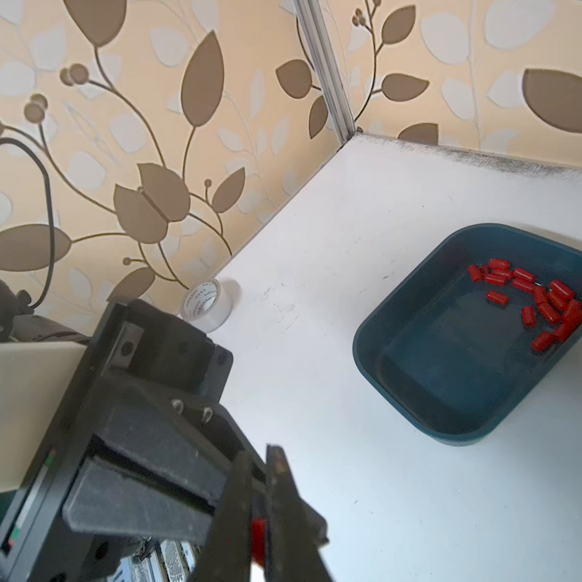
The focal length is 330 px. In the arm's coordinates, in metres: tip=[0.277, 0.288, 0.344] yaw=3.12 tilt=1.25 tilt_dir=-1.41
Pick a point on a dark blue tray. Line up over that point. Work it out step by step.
Dark blue tray: pixel (445, 354)
Spot straight below the gripper: (422, 567)
Gap right in the picture ≈ 0.090 m
Gap up in the picture ≈ 0.192 m
Picture right, in the arm's axes = (cos(yaw), sin(yaw)) = (cos(3.12), sin(3.12)) = (-1.000, 0.022)
Picture up, in the arm's axes = (-sin(yaw), cos(yaw)) = (-0.022, -1.000)
Move = gap right * picture right + gap up * picture up = 0.090 * (-1.000, 0.022) + 0.192 * (-0.022, -1.000) = (-0.094, -0.190) m
Goal = tip + move = (0.277, 0.288) + (-0.094, -0.190) = (0.183, 0.098) m
Distance to move = sqrt((-0.094)^2 + (-0.190)^2) = 0.212 m
Lined up to begin with (within 0.02 m)? 0.212 >= 0.02, so no
